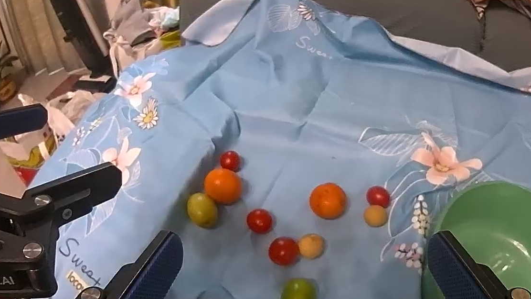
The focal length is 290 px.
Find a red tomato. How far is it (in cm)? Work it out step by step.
Location: (284, 249)
Endpoints: (268, 251), (299, 251)
Apparent size = 299 − 268 = 31 px
Physical size ≈ 3.1 cm
Distance from the camera = focal length × physical size / apparent size = 290 × 3.1 / 31 = 29.0 cm
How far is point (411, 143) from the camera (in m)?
0.388
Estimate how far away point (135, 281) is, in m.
0.071
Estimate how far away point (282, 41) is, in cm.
61.2
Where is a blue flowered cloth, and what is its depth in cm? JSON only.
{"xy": [302, 87], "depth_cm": 47.8}
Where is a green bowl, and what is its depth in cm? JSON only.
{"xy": [504, 224], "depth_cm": 28.7}
